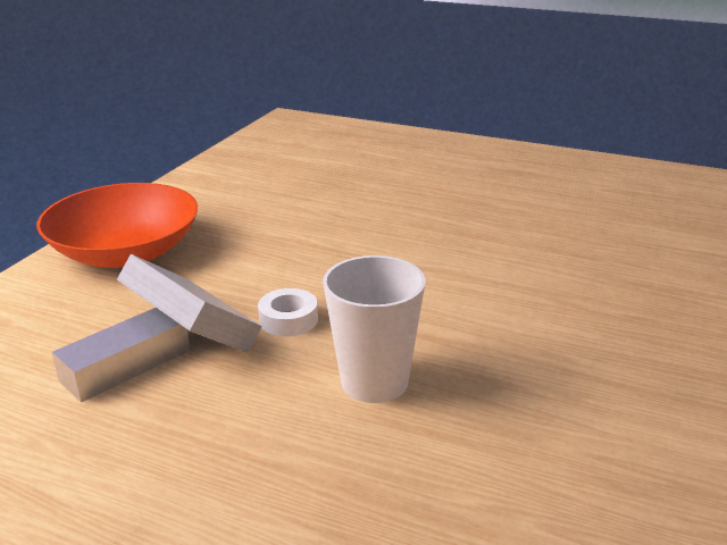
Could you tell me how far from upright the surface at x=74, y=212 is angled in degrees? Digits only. 35
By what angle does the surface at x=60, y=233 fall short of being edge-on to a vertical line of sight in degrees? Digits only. 41
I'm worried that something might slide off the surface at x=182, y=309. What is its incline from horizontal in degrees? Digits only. 48
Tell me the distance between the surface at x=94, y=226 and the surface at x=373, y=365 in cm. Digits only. 44.6
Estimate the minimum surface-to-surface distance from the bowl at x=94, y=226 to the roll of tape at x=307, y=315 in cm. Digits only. 13.2
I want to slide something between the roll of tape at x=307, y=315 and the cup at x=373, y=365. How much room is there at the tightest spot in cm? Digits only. 6.8
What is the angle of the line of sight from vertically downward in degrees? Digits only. 61
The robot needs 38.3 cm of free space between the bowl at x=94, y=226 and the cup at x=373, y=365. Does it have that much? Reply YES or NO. NO
